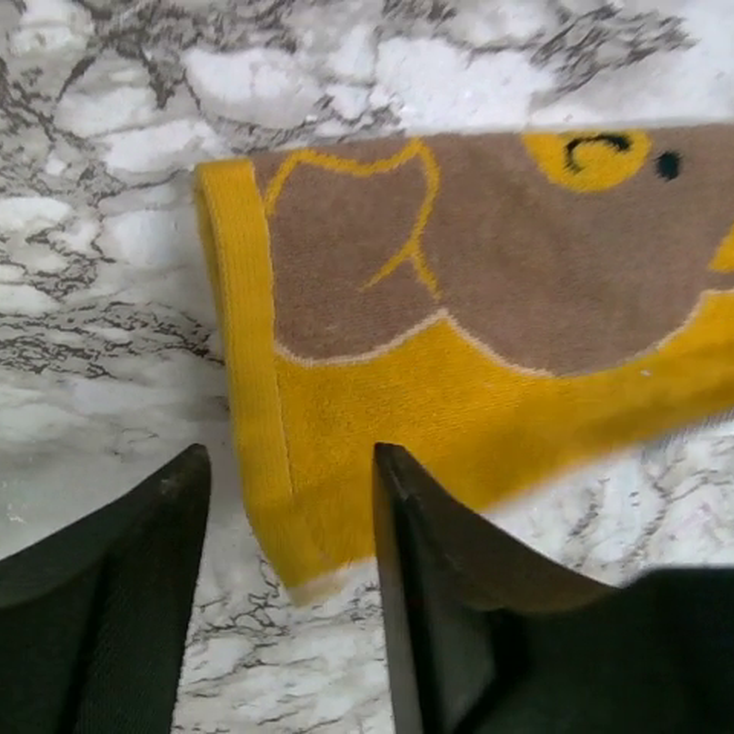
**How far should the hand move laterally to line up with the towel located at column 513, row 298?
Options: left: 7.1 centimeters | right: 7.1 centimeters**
right: 7.1 centimeters

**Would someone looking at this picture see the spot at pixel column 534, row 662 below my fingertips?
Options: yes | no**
yes

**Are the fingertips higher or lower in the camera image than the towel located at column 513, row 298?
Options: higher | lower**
lower

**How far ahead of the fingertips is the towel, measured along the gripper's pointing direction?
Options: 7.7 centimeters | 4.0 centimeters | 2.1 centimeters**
7.7 centimeters

